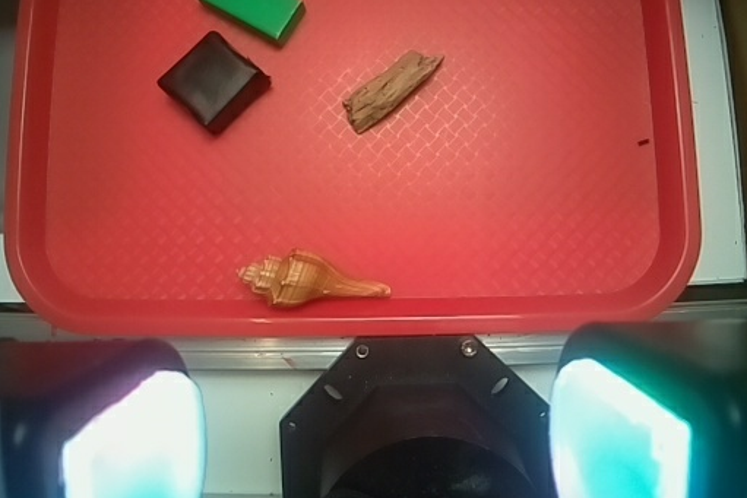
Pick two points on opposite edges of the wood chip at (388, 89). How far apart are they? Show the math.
Real size ≈ 7.0 cm
Edges: (348, 120), (435, 55)
Apparent size = √((435 − 348)² + (120 − 55)²) = 109 px
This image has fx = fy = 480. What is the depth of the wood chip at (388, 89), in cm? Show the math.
Depth = focal length × real size ÷ apparent size = 480 × 7.0 ÷ 109 = 30.8 cm
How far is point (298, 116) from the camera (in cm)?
30.9
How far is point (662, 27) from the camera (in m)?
0.302
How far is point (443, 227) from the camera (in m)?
0.299
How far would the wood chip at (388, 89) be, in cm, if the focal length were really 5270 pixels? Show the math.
Depth = focal length × real size ÷ apparent size = 5270 × 7.0 ÷ 109 = 338.4 cm
